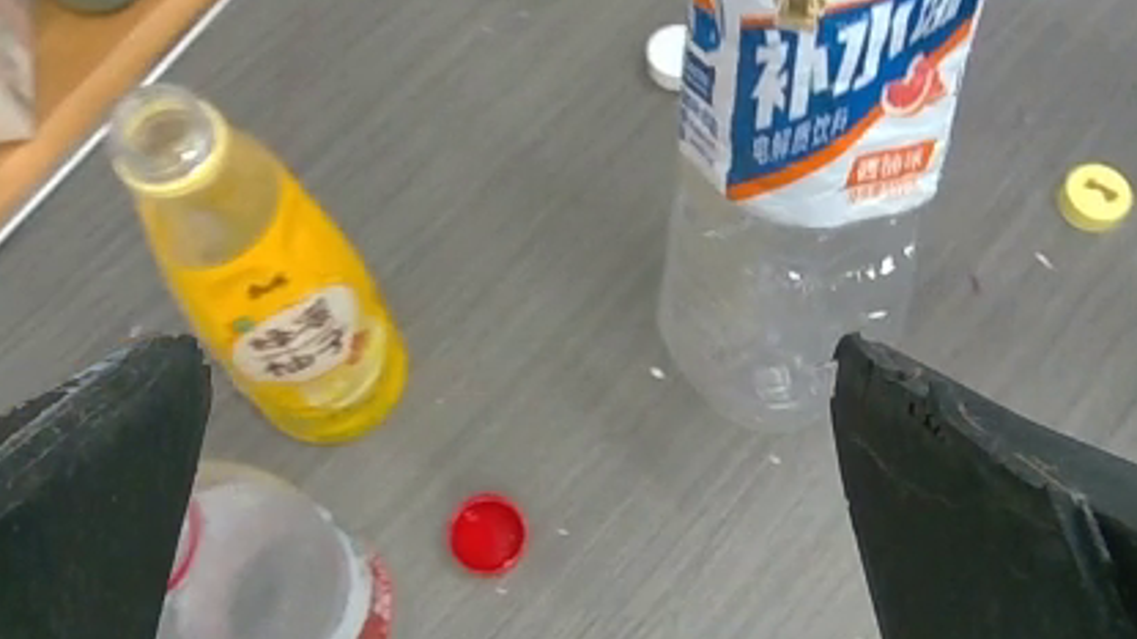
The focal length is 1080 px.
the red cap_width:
33 mm
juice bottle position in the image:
<275, 289>
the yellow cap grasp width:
33 mm
